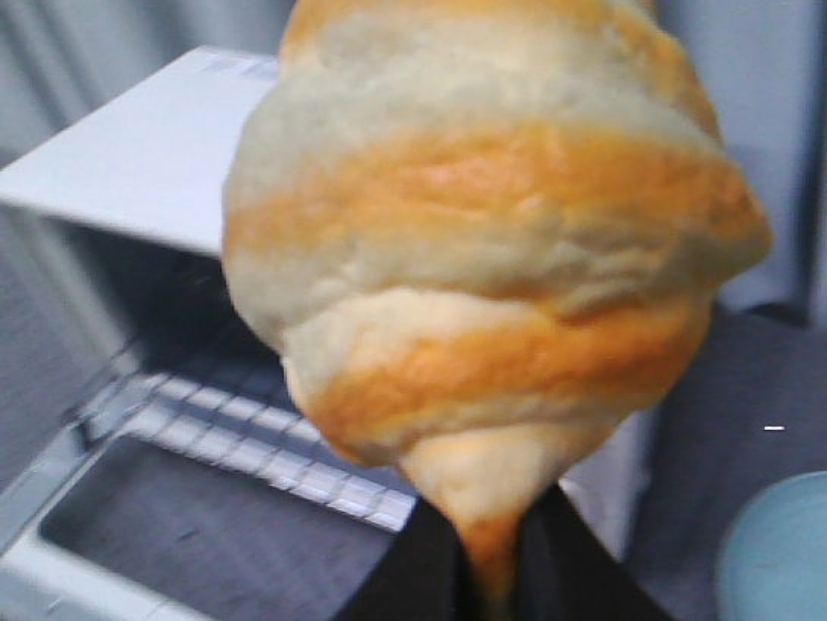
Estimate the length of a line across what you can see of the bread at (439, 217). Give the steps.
True size ~ 7.6 cm
Edges: (265, 100), (677, 377)
Apparent size = sqrt((677 - 265)**2 + (377 - 100)**2) = 496 px
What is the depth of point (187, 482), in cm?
49.0
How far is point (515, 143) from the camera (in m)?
0.092
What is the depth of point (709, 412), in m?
0.532
